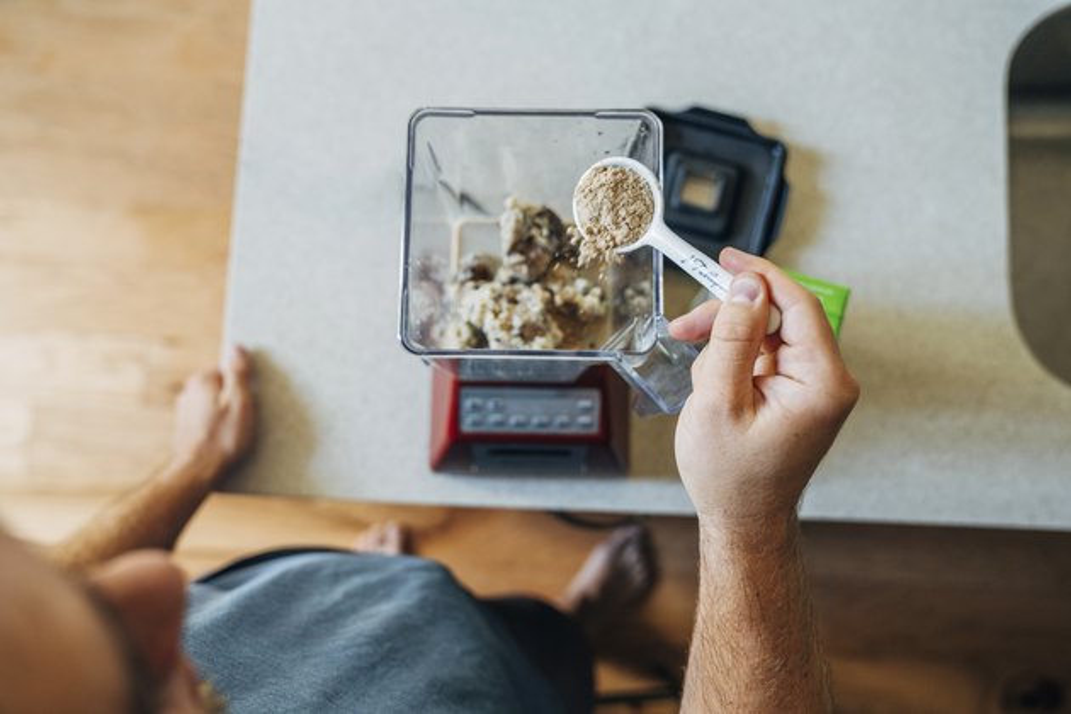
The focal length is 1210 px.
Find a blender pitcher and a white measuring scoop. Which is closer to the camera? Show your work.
Blender pitcher: pixel (468, 221), depth ~ 85.4 cm
White measuring scoop: pixel (674, 240), depth ~ 73.3 cm
Depths: 73.3 < 85.4
Answer: white measuring scoop
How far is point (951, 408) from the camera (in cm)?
87.8
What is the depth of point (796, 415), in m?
0.704
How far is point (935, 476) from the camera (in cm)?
87.1
